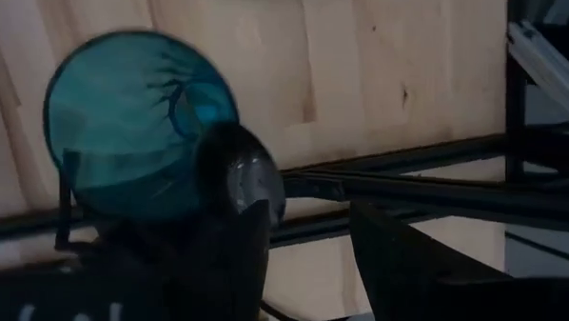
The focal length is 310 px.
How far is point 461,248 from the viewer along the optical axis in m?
0.344

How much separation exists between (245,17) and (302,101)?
9.3 centimetres

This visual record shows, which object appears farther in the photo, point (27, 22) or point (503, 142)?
point (503, 142)

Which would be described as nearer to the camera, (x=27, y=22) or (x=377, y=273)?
(x=377, y=273)

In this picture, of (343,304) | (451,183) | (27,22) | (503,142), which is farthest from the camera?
(343,304)

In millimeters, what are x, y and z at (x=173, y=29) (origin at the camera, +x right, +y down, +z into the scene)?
(-101, -119, 279)

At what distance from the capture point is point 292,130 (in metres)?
0.307

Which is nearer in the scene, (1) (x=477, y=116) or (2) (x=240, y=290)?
(2) (x=240, y=290)

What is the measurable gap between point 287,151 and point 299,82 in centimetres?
6.9

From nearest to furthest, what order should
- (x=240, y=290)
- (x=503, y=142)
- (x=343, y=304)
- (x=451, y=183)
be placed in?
(x=240, y=290), (x=451, y=183), (x=503, y=142), (x=343, y=304)

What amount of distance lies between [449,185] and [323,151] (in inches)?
5.18

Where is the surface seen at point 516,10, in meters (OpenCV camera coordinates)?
(0.229, -0.149, 0.301)

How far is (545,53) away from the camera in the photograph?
0.904 ft

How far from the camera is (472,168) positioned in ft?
1.052

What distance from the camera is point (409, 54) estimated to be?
0.303 metres

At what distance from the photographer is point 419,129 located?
1.048ft

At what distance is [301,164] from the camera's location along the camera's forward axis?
0.314 metres

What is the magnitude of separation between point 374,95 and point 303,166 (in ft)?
0.330

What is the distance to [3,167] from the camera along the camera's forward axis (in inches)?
11.37

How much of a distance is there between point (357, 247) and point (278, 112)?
0.723 ft

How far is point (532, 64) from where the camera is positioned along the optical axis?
11.07 inches

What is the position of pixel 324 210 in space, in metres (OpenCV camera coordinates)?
(0.043, 0.052, 0.326)

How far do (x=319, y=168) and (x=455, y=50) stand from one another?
0.180m
